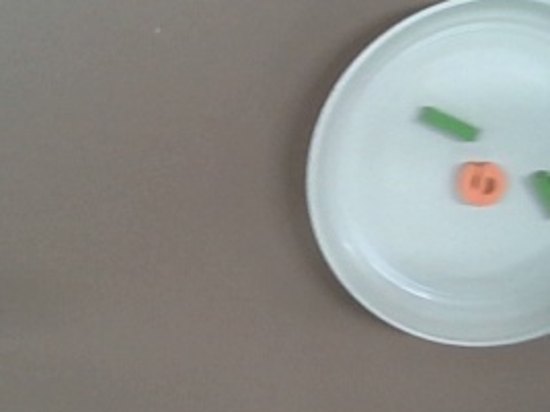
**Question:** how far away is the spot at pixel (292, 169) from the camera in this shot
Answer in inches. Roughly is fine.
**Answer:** Approximately 18 in.

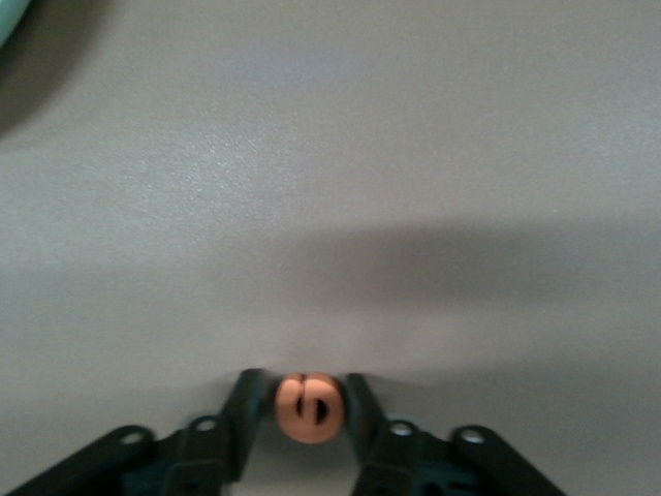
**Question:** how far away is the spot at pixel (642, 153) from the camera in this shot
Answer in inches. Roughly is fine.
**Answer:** Approximately 6 in.

